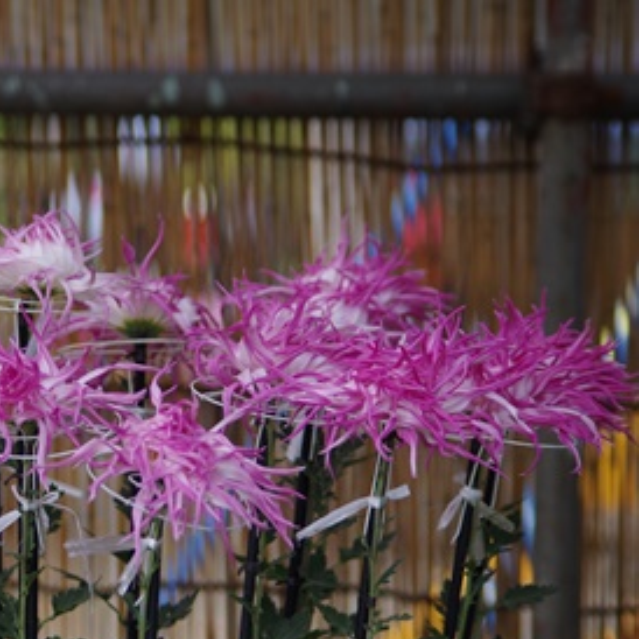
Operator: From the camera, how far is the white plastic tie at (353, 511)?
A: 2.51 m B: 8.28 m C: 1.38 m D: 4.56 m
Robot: C
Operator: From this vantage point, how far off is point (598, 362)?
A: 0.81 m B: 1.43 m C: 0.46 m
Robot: B
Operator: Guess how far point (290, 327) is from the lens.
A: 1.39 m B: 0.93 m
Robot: A
